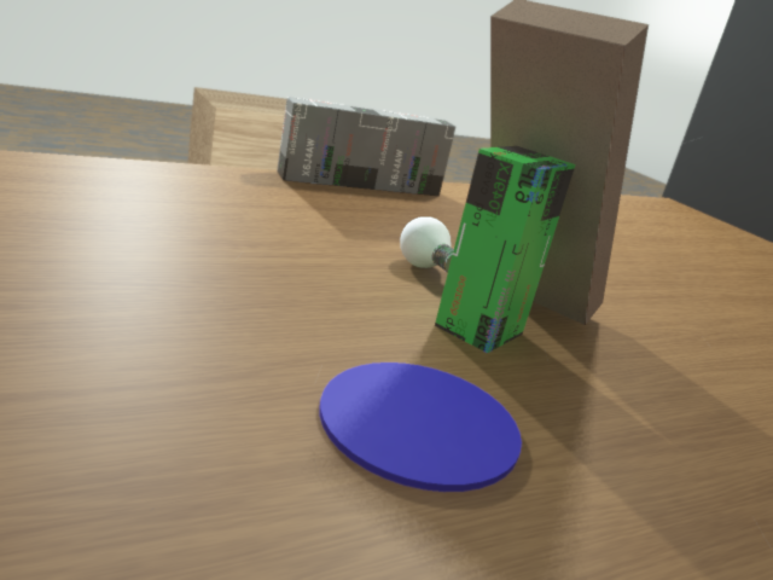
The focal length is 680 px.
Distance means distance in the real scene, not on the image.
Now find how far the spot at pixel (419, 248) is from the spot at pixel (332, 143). 22 centimetres
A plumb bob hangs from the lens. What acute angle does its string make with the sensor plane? 23 deg
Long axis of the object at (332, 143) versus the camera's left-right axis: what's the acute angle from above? 19 deg
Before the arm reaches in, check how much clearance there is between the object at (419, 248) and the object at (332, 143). 18 centimetres
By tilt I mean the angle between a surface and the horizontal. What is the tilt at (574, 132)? 63 deg
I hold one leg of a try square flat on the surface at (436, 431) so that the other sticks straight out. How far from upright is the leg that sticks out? 0 deg
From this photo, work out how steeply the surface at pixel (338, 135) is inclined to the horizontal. 90 deg
